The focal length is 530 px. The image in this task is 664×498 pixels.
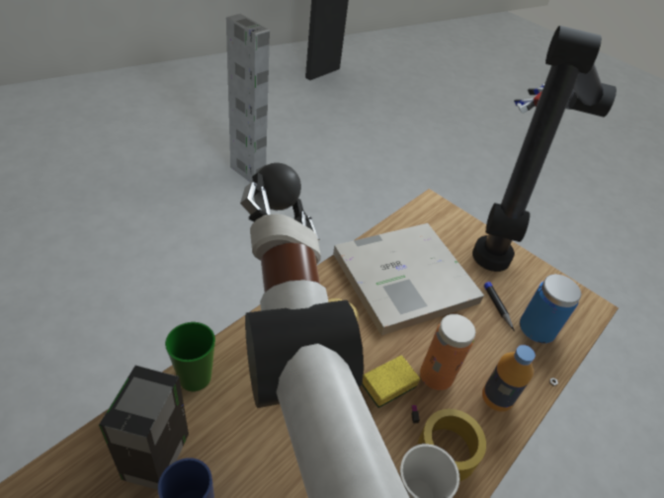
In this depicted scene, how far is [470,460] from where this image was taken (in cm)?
80.5

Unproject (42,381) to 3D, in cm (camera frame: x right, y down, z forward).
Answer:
(-96.8, 44.7, 185.6)

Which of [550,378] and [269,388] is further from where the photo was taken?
[550,378]

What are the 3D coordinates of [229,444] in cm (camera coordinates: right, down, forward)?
(-15.7, 30.3, 83.9)

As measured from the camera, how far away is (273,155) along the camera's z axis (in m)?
2.90

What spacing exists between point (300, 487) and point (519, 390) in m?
0.39

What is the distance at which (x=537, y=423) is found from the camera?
0.92m

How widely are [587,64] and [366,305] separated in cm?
59.7

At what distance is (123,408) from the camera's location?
26.98 inches

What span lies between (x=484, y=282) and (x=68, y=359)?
1.51 metres

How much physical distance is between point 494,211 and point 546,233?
1.78 metres

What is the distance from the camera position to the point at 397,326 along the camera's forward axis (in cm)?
101.5

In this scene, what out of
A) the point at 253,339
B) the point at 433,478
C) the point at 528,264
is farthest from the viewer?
the point at 528,264

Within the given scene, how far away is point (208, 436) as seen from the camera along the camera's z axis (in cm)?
84.5

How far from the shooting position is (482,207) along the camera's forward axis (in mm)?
2786

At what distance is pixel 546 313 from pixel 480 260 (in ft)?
0.72

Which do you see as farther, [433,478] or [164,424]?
[433,478]

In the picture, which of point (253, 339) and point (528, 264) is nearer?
point (253, 339)

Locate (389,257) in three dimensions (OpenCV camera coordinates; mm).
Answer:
(124, 18, 1126)

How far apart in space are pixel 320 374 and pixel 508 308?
0.68 meters

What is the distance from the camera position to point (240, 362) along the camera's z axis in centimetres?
94.3

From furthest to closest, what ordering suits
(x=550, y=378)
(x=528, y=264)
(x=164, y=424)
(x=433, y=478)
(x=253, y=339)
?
(x=528, y=264), (x=550, y=378), (x=433, y=478), (x=164, y=424), (x=253, y=339)

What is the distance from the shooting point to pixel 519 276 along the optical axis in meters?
1.17
